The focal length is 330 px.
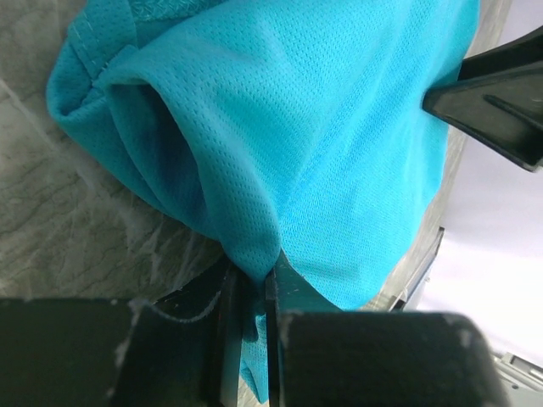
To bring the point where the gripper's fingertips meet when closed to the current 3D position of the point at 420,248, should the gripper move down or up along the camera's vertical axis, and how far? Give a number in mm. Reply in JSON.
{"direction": "down", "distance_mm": 54}

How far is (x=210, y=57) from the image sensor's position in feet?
0.279

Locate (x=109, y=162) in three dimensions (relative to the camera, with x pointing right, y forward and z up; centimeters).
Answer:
(-4.3, 8.8, 1.2)

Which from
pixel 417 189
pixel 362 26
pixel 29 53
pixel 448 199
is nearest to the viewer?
pixel 29 53

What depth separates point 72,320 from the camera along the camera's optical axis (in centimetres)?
3.2

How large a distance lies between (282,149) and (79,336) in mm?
90

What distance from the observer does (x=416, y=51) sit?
17.0cm

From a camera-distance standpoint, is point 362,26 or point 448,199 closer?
point 362,26

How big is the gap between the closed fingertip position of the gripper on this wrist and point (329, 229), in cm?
4.4

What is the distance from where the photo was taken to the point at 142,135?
0.089 m

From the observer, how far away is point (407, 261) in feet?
1.647

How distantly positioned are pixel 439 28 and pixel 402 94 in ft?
0.126

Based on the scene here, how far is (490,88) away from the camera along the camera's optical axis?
19.6 centimetres

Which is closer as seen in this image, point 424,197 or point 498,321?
point 424,197

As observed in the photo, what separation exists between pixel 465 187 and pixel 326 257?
0.521 meters

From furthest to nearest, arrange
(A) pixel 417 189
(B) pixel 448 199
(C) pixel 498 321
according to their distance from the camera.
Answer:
(C) pixel 498 321 → (B) pixel 448 199 → (A) pixel 417 189

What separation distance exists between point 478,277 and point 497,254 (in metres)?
0.078

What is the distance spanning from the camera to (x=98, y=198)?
9.4 cm

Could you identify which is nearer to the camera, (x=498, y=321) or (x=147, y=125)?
(x=147, y=125)

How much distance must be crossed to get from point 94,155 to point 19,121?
0.017 m

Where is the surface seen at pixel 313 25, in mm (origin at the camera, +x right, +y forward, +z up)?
(14, 103, 56)

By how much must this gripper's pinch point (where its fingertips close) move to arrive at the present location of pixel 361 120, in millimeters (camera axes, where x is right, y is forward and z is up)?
(52, 16, 60)

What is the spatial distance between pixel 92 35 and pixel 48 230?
50 mm

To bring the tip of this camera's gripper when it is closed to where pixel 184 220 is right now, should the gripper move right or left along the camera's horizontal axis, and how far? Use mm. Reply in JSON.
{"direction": "left", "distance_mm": 22}

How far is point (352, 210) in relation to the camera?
182 millimetres

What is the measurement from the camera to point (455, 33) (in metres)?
0.201

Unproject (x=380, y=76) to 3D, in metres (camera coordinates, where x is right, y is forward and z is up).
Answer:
(0.053, 0.159, 0.062)
